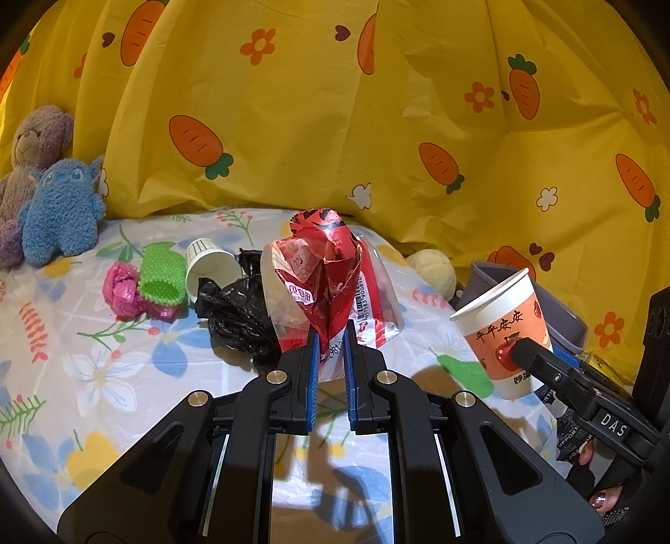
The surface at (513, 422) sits 18.9 centimeters from the camera.
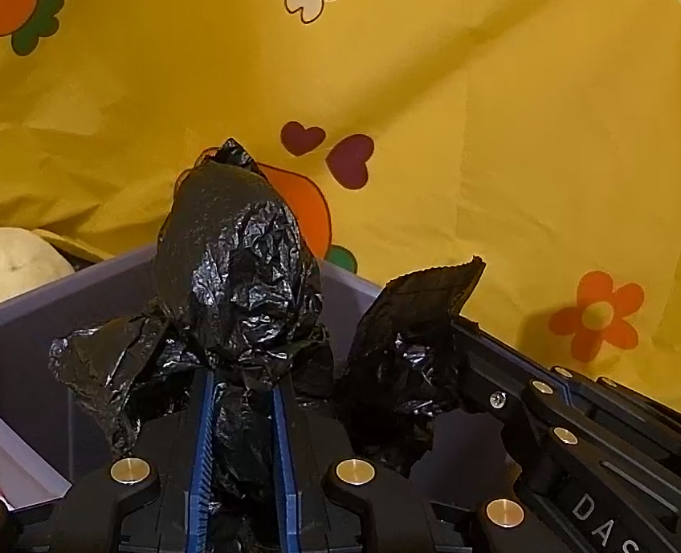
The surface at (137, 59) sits 41.5 centimeters from the camera.
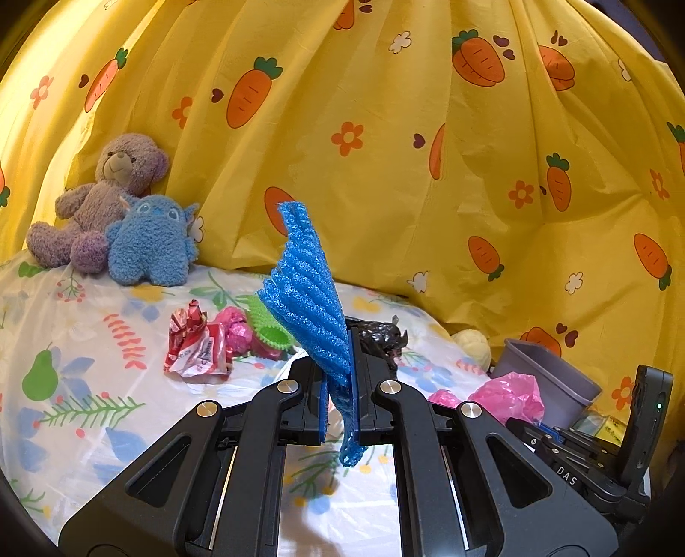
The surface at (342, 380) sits 8.8 centimeters from the camera.
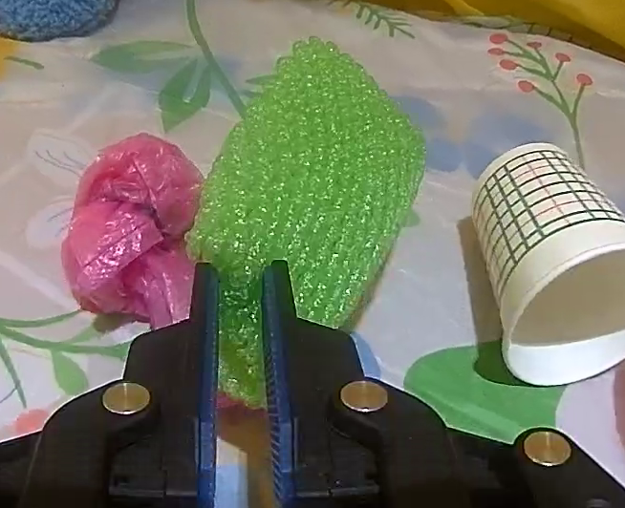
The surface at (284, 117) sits 15.5 centimeters from the camera.
